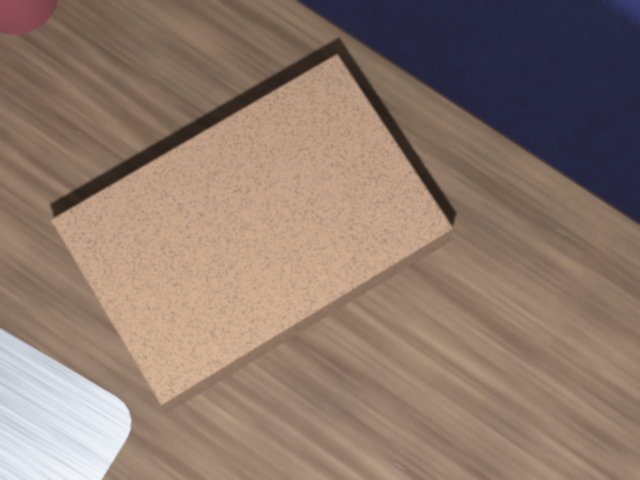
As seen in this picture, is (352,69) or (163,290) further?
(352,69)

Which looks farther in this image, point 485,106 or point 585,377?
point 485,106

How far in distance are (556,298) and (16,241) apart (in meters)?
0.29

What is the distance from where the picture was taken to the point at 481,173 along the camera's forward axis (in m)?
0.83

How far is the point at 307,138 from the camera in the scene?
805mm

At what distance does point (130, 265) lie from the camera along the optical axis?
0.79 metres

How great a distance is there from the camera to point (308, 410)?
0.80 meters

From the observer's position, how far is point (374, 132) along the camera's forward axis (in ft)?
2.64

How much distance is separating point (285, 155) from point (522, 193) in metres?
0.13

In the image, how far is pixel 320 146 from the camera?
2.637ft

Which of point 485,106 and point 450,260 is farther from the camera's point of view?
point 485,106

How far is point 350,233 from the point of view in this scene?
79.2 cm

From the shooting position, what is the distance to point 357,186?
2.619 ft

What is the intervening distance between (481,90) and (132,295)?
0.80 meters

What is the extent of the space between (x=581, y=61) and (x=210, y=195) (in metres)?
0.81

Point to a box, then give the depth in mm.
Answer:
(252, 231), 792 mm

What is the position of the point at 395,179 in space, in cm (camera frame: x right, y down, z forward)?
(3.9, -3.1, 79.9)

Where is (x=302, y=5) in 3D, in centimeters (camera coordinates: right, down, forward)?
(-1.0, -13.0, 85.7)
